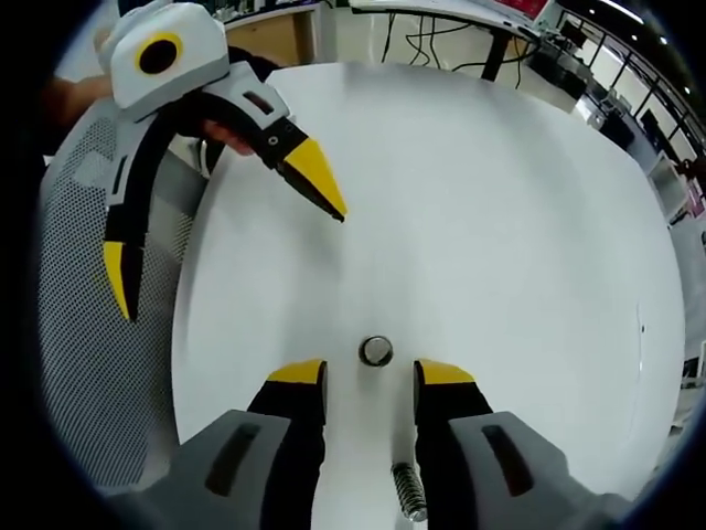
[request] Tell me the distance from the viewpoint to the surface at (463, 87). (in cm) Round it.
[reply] Maybe 28 cm.
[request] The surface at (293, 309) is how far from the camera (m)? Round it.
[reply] The depth is 0.16 m.
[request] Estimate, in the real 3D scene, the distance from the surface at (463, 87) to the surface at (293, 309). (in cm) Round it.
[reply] The distance is about 41 cm.
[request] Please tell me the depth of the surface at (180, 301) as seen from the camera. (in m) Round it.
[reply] Roughly 0.16 m from the viewpoint.
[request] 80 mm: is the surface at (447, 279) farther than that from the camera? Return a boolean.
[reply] True
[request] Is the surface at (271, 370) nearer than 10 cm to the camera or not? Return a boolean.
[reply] False
